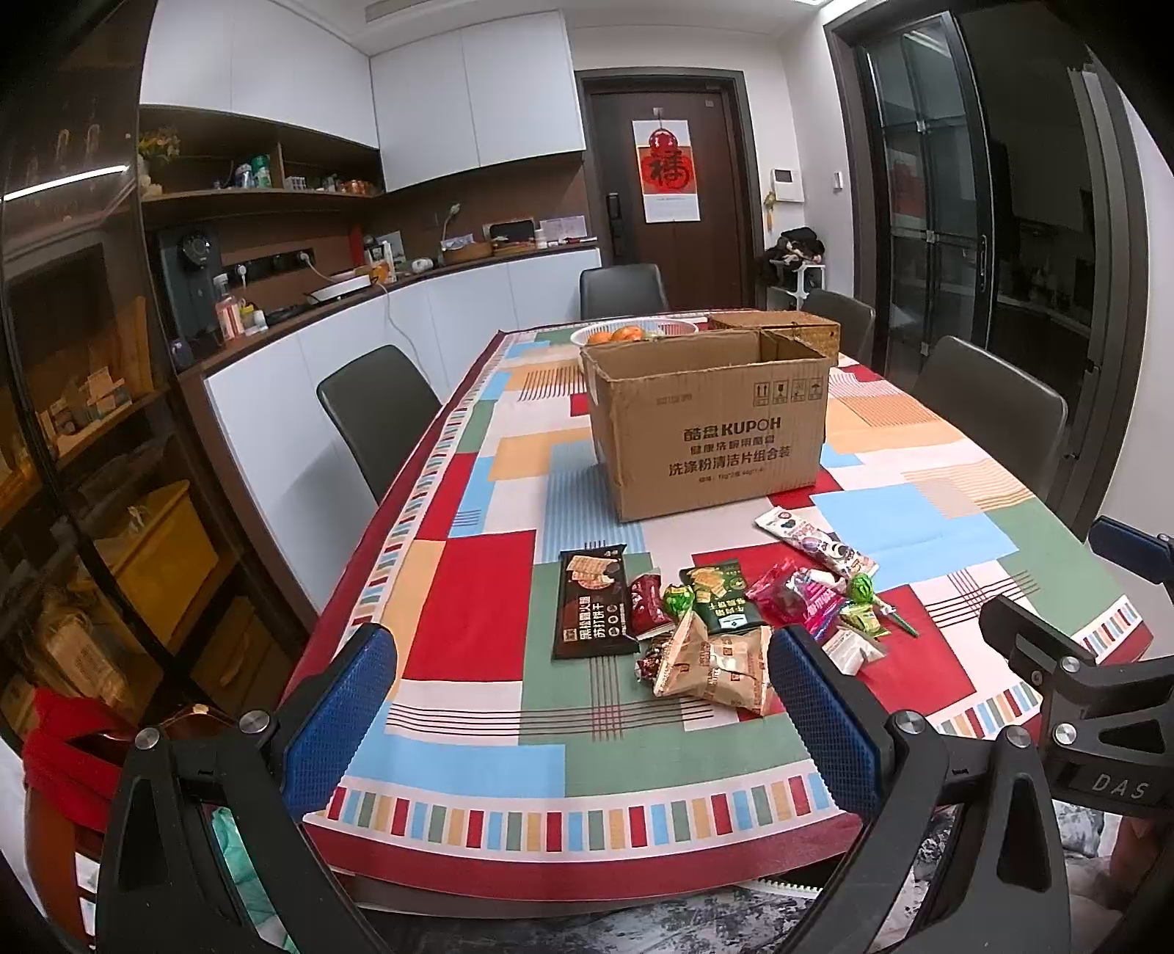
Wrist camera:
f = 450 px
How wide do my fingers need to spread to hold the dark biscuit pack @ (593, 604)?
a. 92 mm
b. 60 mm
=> b. 60 mm
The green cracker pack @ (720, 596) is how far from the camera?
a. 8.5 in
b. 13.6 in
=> b. 13.6 in
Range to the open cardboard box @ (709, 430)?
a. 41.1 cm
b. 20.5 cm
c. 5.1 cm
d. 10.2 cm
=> a. 41.1 cm
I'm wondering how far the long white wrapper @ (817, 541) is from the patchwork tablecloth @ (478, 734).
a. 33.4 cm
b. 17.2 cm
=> a. 33.4 cm
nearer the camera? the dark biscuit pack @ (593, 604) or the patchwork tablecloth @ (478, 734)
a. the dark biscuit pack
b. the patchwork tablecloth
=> b. the patchwork tablecloth
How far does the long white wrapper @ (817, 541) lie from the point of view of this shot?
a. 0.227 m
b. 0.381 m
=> b. 0.381 m
